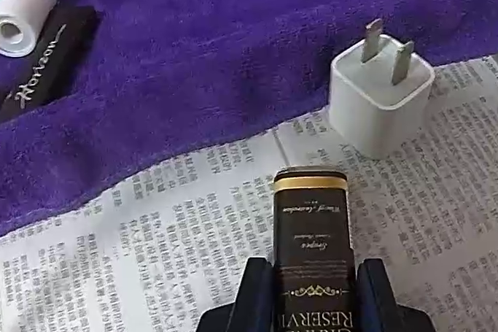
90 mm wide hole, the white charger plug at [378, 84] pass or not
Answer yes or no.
yes
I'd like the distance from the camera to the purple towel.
184 mm
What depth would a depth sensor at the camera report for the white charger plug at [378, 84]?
133 mm
